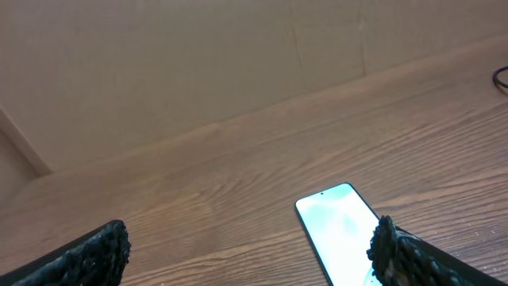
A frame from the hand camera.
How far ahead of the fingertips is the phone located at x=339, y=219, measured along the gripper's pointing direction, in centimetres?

About 14.6cm, forward only.

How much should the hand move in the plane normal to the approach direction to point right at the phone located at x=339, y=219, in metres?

Go 0.093m right and 0.127m down.

